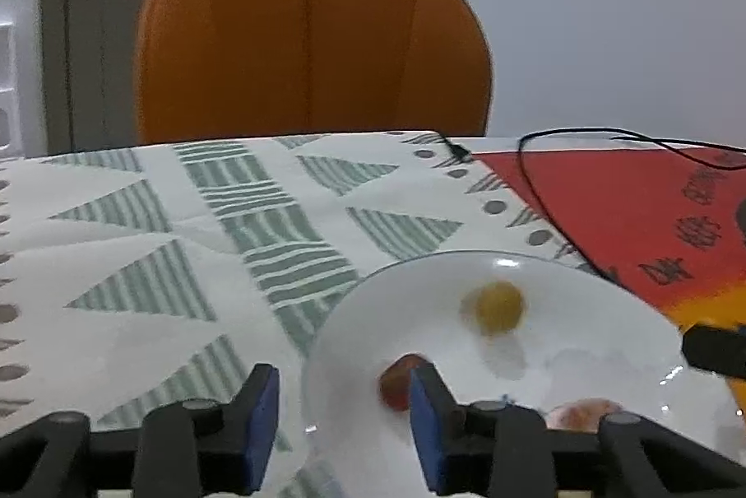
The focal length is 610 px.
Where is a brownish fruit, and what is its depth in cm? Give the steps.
Position in the image: (392, 402)
Opposite edges: (387, 407), (411, 354)
Size in the image = sqrt((411 - 387)^2 + (407 - 354)^2) = 58 px
Physical size: about 2.6 cm
Distance = focal length * physical size / size in the image = 610 * 2.6 / 58 = 27.3 cm
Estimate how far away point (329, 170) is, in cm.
46.6
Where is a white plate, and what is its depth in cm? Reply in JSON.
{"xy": [584, 338], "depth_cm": 31.2}
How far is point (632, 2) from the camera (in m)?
0.891
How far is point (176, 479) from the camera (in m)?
0.076
